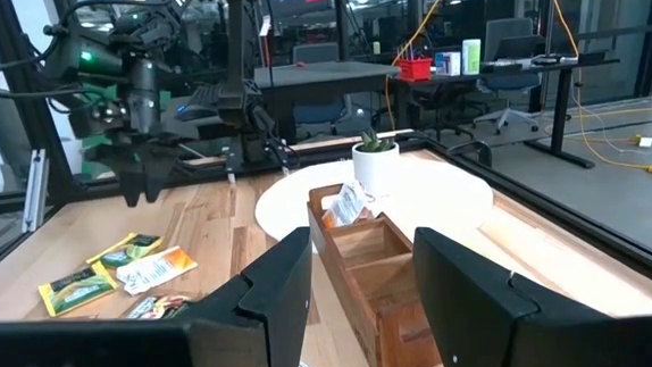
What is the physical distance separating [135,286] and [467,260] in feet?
1.40

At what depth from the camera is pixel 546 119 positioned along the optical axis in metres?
3.74

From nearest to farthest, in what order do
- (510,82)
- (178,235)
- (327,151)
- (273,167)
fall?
(178,235) → (273,167) → (327,151) → (510,82)

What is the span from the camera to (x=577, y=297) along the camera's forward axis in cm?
33.5

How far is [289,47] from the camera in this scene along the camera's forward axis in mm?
3082

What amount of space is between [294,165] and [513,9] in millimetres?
3789

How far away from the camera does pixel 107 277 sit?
1.450ft

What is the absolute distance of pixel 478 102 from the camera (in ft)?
11.95

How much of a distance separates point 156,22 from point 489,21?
376.2 centimetres

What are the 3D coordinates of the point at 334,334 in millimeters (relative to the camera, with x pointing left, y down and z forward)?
(-8, 133, 326)

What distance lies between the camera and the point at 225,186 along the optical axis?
0.70 meters

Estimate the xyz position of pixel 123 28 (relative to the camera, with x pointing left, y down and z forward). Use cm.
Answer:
(27.0, -20.6, 48.8)

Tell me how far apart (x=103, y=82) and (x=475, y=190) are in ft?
1.79

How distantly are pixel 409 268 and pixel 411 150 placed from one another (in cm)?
49.6

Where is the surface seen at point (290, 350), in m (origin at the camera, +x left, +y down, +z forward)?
(0.007, 0.035, 0.077)

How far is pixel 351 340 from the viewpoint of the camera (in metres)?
0.32

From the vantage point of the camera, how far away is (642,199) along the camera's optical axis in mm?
2127

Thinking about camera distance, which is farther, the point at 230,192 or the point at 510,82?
the point at 510,82

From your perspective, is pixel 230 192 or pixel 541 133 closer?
pixel 230 192

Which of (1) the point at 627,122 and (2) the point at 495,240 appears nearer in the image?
(2) the point at 495,240

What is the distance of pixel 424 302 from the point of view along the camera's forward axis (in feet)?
0.31

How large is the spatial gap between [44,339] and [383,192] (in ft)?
1.85

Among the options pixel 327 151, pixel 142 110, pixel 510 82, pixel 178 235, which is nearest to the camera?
pixel 142 110
